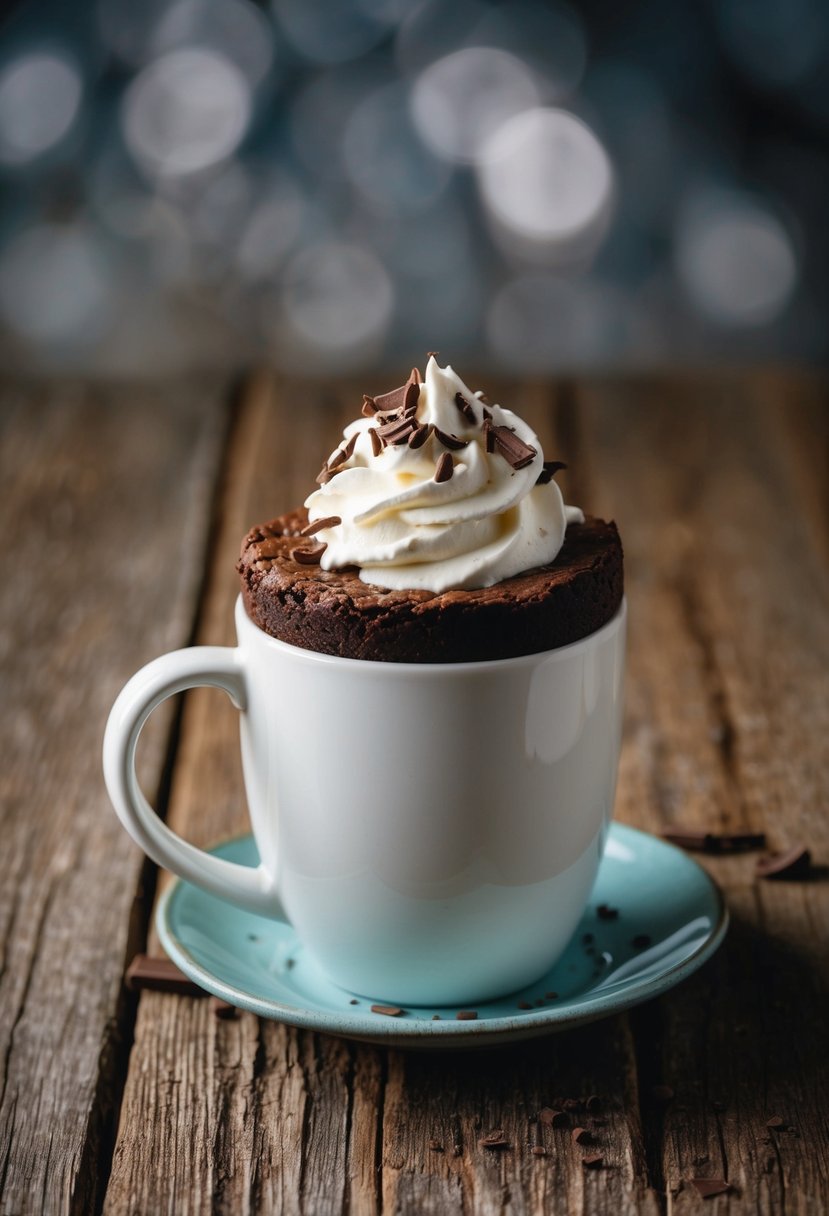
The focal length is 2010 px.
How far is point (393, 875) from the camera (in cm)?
43.9
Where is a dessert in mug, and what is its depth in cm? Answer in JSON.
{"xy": [430, 728], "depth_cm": 42.4}
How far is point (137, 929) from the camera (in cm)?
50.7
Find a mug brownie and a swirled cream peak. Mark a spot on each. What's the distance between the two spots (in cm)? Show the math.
Mug brownie: at (434, 540), depth ≈ 43.0 cm
Swirled cream peak: at (436, 490), depth ≈ 43.5 cm
Offset in the image plane ≈ 1.1 cm
Depth offset = 43.5 - 43.0 = 0.5 cm
Straight-line distance = √(offset in the image plane² + depth offset²) = √(1.1² + 0.5²) = 1.2 cm
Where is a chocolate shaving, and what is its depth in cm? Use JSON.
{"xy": [714, 840], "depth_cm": 53.4}
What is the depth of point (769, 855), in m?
0.533
